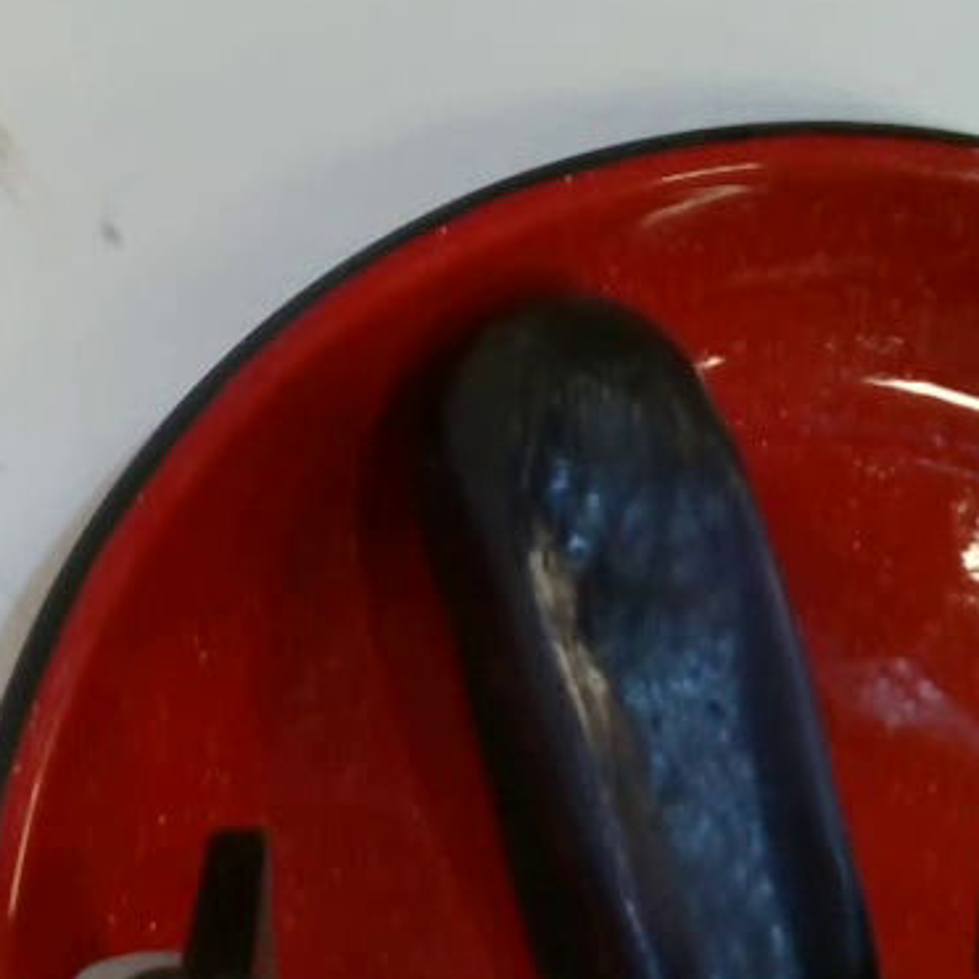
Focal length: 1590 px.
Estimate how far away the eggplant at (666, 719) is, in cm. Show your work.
True size ~ 4.3 cm
Endpoints: (487, 764), (810, 683)
Size in the image = sqrt((810 - 487)**2 + (764 - 683)**2) = 333 px
Depth = focal length * true size / size in the image = 1590 * 4.3 / 333 = 20.5 cm
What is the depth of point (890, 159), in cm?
22.9
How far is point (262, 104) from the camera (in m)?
0.265
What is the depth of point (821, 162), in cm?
22.9
